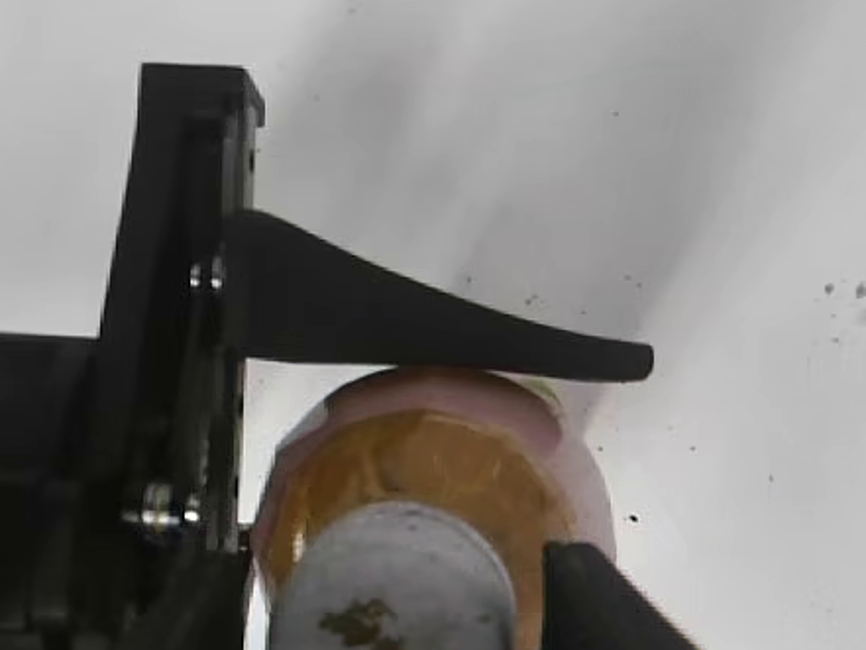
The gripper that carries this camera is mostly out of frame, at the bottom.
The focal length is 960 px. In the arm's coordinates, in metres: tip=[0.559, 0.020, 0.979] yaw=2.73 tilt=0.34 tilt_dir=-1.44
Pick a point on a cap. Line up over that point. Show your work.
Cap: at (389, 643)
Going straight down, the gripper lands at: (394, 621)
Error right in the image ≈ 0.002 m
Error up in the image ≈ 0.003 m
Image right, in the arm's axes = (cos(yaw), sin(yaw)) = (cos(2.73), sin(2.73)) = (-0.916, 0.400)
Image up, in the arm's axes = (-sin(yaw), cos(yaw)) = (-0.400, -0.916)
Move = error right × image right + error up × image up = 0.002 × (-0.916, 0.400) + 0.003 × (-0.400, -0.916) = (-0.003, -0.002) m
New position = tip + move = (0.559, 0.020) + (-0.003, -0.002) = (0.556, 0.018) m
Length of the move = √((-0.003)² + (-0.002)²) = 0.004 m
Lined up to begin with (within 0.02 m)? 0.004 < 0.02, so yes
